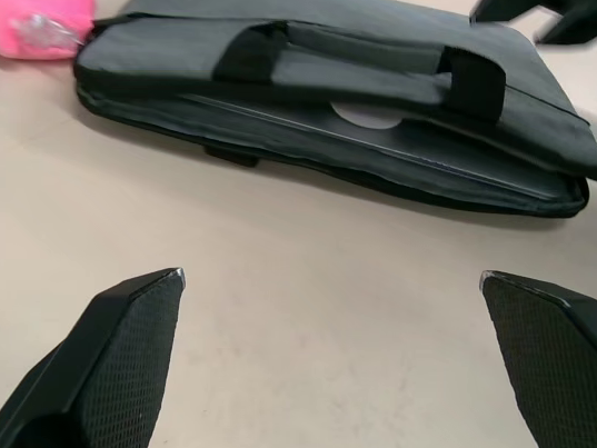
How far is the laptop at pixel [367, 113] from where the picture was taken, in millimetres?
287 mm.
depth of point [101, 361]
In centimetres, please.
6.1 cm.
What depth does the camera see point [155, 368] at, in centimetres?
8.1 cm.
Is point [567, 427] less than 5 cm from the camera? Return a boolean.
False
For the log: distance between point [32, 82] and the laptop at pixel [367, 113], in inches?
10.2 in.
